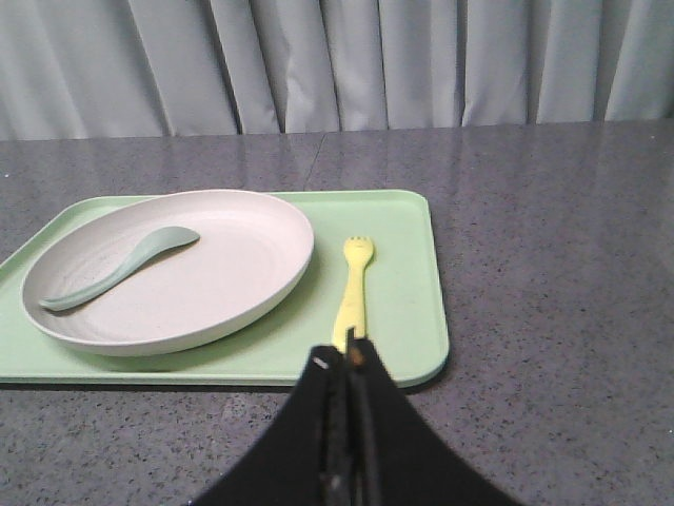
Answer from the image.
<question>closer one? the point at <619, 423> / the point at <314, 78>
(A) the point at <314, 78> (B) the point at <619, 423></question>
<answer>B</answer>
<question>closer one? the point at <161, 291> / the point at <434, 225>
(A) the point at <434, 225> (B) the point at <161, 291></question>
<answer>B</answer>
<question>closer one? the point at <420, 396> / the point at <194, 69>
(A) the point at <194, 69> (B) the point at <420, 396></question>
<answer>B</answer>
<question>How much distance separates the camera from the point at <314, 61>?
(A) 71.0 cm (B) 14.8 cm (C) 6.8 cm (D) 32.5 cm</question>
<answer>A</answer>
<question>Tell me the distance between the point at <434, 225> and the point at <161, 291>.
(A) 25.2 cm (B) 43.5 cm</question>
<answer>A</answer>
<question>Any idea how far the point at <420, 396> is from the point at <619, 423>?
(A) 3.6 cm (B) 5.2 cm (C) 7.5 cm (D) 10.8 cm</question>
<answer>D</answer>
